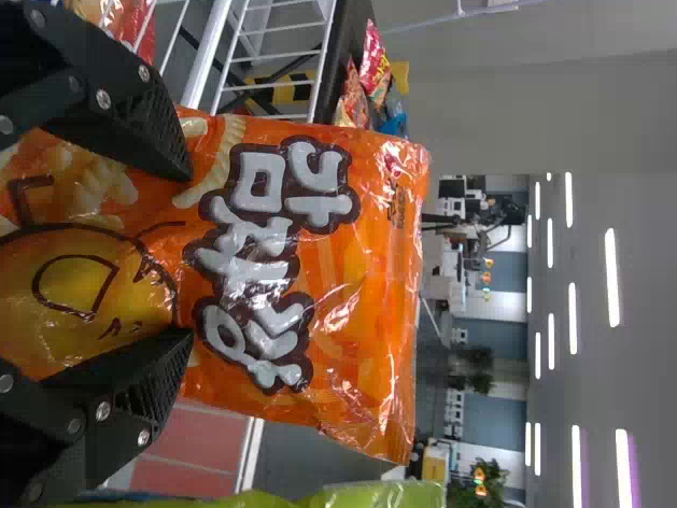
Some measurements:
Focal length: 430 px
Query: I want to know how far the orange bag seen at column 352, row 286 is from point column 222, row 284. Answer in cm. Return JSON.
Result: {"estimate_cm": 5.0}
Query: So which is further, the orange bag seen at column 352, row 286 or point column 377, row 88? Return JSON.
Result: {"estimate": "point column 377, row 88"}
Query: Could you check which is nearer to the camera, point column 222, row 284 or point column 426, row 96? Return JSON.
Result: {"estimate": "point column 222, row 284"}
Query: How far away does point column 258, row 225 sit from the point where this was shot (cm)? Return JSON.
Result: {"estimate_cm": 16.3}
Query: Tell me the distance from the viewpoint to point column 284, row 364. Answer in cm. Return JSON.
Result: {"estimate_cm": 16.2}
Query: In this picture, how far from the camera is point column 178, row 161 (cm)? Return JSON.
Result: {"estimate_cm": 15.2}
